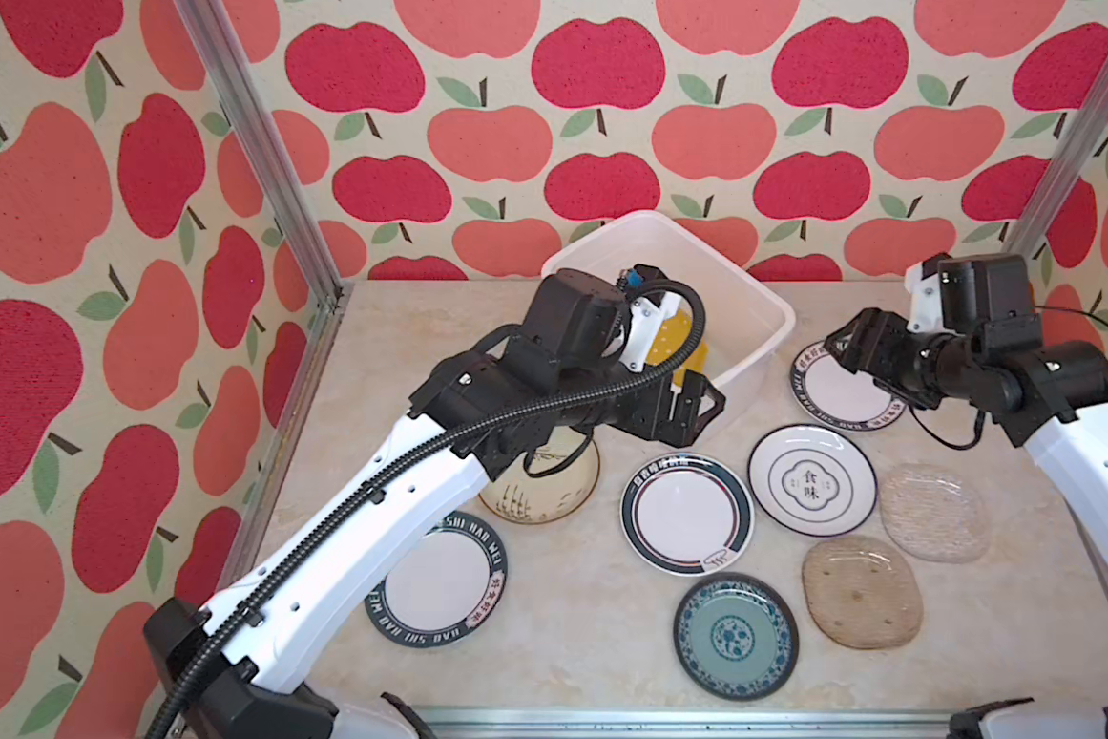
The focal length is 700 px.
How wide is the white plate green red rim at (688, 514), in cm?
17.7
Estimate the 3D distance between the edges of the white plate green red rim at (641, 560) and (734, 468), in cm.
18.4
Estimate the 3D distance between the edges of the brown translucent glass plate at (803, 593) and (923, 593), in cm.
14.7
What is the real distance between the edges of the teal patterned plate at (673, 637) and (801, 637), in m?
0.15
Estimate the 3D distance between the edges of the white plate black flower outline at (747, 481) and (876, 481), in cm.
18.0
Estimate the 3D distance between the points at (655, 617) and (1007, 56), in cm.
88.9
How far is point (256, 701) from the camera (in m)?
0.38
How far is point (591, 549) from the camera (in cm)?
93.5
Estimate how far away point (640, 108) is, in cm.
102.4
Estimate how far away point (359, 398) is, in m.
1.09
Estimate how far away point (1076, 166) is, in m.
1.04
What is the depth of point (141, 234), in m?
0.79
